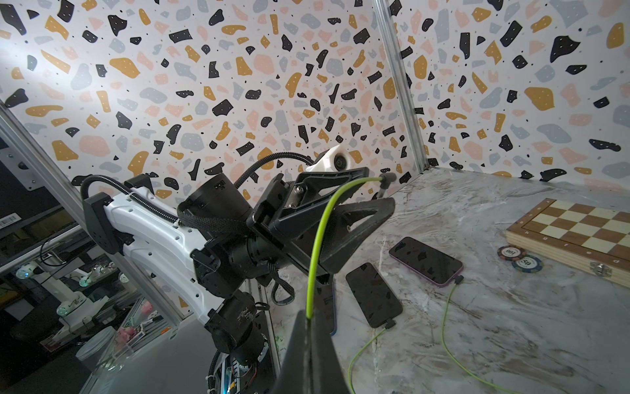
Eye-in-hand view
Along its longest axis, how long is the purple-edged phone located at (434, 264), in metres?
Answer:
0.137m
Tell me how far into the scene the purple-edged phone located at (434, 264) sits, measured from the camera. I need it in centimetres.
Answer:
46.0cm
